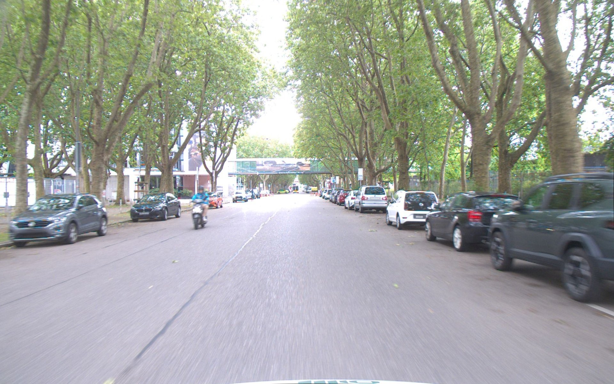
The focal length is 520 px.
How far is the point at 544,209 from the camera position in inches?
322

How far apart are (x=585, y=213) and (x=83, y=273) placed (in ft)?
28.5

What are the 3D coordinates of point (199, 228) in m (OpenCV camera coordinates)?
(-4.48, 1.49, 20.48)

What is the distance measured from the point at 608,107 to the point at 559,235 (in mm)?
33697

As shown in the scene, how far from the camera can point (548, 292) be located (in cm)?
761

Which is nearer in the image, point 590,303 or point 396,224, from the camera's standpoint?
point 590,303

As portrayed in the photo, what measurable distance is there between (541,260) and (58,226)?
13.6 metres

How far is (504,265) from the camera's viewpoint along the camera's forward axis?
9.60 meters

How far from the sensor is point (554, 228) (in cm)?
782

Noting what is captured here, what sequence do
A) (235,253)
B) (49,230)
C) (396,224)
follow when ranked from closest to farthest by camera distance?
1. (235,253)
2. (49,230)
3. (396,224)

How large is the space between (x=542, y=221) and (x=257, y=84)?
5539 centimetres

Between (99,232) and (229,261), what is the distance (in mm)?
9947

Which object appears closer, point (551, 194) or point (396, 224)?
point (551, 194)

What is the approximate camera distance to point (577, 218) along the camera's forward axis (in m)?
7.25

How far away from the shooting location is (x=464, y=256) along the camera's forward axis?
37.9 ft

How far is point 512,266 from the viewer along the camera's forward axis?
954cm

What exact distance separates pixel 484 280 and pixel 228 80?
46.9m

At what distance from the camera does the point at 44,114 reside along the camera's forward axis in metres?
45.5

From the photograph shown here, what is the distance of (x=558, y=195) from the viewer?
788 centimetres

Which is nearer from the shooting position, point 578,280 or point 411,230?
point 578,280

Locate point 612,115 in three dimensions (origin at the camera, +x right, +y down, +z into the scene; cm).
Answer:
(2102, -491, 3614)

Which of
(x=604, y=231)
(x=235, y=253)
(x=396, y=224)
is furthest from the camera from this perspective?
(x=396, y=224)

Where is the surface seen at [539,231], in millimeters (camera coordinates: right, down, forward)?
(3608, 645, 8202)
